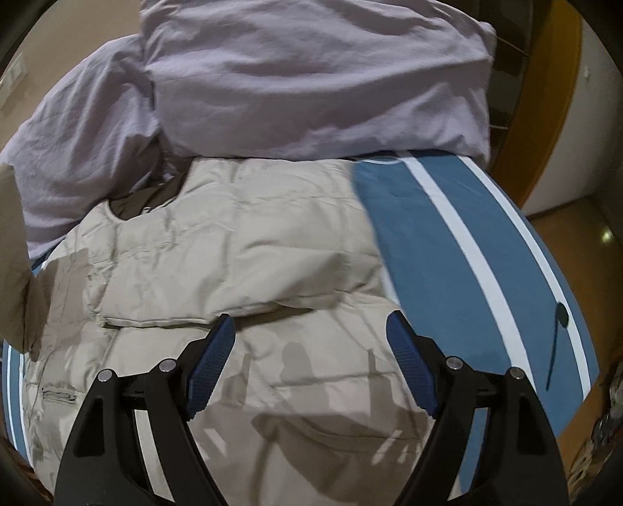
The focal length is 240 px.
| the point at (352, 125) to the point at (254, 249) depth separation | 13.4 centimetres |
| the point at (279, 274) distance from viewpoint | 15.8 centimetres |
| farther item, the point at (239, 318) vs the point at (468, 248) | the point at (468, 248) |
